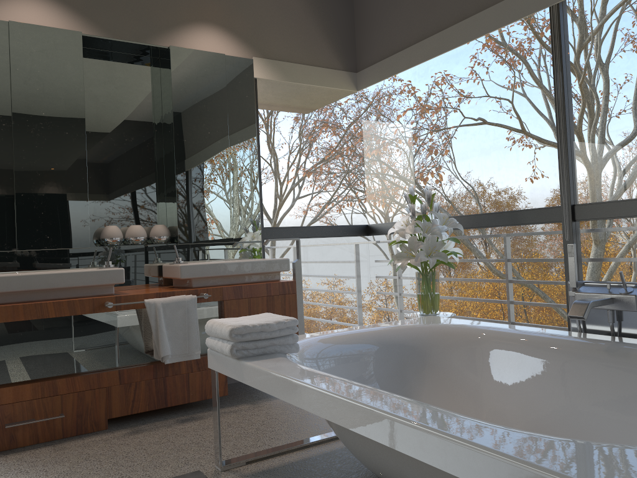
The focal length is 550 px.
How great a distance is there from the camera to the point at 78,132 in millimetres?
3357

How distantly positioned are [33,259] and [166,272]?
2.48ft

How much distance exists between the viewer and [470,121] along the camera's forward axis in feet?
18.8

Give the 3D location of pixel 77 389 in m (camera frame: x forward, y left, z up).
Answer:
(2.88, 1.26, -0.82)

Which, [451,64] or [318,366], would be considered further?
[451,64]

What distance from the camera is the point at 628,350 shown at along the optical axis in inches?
79.5

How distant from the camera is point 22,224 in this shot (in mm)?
3174

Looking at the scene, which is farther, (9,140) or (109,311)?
(9,140)

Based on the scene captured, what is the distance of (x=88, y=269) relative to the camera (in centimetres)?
326

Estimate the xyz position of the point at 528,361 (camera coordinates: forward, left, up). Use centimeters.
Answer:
(232, -88, -54)

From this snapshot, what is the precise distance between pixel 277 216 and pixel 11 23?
72.4 ft

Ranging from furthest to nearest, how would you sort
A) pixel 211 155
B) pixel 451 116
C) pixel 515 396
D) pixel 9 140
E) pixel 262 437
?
pixel 451 116
pixel 211 155
pixel 9 140
pixel 262 437
pixel 515 396

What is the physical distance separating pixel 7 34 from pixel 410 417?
3184 mm

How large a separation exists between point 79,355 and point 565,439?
8.35ft

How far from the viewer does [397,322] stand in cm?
289

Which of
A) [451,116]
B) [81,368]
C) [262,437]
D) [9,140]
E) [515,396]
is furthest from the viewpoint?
[451,116]

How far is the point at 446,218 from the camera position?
3282 millimetres

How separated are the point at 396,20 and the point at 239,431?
10.1 ft

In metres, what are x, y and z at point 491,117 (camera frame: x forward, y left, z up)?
(5.56, -1.74, 1.16)

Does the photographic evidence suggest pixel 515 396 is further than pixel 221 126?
No

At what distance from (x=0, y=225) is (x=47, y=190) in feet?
1.05

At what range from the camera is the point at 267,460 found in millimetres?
2414

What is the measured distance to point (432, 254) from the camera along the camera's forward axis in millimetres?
3241
